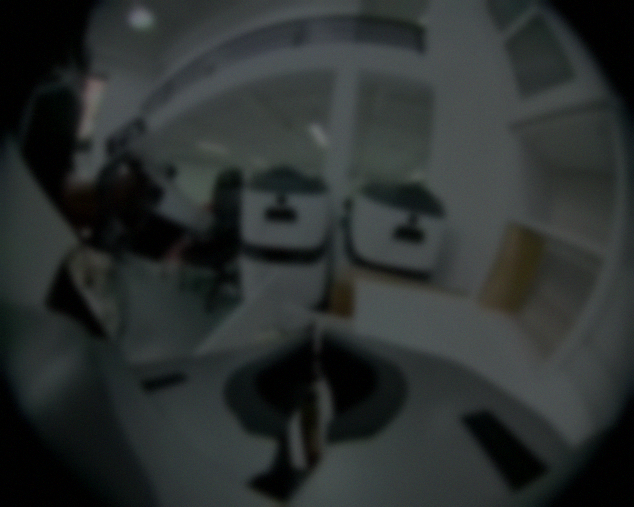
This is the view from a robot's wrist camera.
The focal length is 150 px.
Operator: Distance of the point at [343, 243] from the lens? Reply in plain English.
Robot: 92.8 cm, roughly.
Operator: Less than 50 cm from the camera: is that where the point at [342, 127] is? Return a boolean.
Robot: False
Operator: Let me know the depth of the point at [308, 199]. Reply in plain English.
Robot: Depth: 73.4 cm.
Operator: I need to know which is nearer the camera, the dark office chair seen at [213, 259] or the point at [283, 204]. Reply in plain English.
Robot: The point at [283, 204] is closer.
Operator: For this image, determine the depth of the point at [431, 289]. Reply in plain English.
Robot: Depth: 51.3 cm.
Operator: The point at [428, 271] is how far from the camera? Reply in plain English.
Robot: About 72.0 cm.
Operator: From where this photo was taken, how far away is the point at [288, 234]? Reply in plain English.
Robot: I'd say 79.2 cm.
